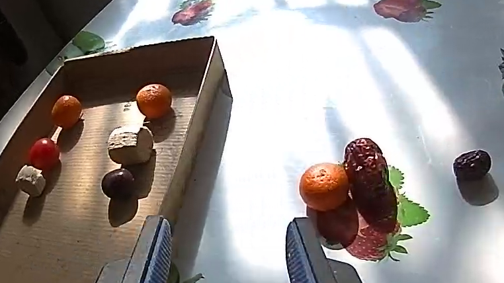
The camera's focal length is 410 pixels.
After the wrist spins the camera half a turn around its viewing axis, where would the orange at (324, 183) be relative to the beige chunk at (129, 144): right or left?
left
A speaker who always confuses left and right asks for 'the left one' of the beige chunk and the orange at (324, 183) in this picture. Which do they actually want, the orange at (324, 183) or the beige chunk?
the orange
